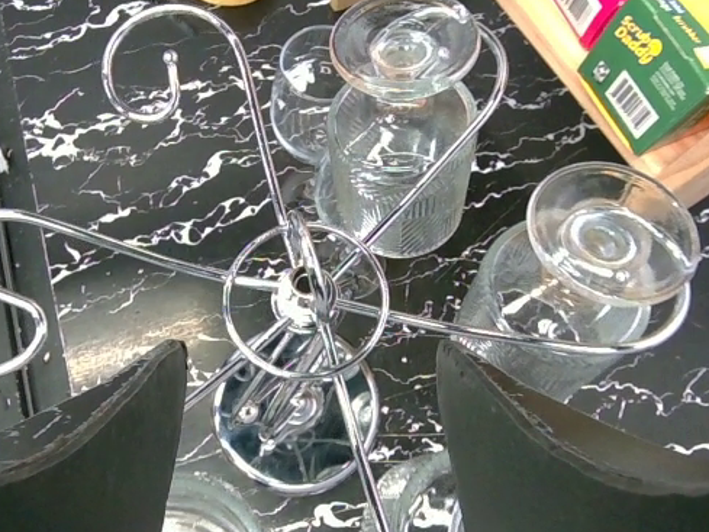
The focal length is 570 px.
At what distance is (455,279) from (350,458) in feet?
0.65

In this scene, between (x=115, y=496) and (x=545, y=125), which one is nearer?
(x=115, y=496)

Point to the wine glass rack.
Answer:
(300, 299)

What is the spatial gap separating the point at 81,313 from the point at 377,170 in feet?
1.22

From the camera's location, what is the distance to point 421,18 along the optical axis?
225 millimetres

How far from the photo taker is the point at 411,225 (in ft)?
0.92

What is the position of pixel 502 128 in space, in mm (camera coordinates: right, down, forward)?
(157, -147, 621)

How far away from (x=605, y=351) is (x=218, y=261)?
0.40 metres

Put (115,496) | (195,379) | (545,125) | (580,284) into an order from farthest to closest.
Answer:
(545,125), (195,379), (580,284), (115,496)

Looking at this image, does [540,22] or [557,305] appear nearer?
[557,305]

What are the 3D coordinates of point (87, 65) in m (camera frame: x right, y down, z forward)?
(-0.285, -0.214, 0.594)

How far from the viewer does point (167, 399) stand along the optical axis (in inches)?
4.86

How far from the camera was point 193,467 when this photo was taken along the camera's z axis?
18.32 inches

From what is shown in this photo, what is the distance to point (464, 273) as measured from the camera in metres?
0.56

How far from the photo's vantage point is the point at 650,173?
36.3 cm

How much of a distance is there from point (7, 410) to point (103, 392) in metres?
0.45

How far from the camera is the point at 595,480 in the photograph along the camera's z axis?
6.6 cm

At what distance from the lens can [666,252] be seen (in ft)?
0.64
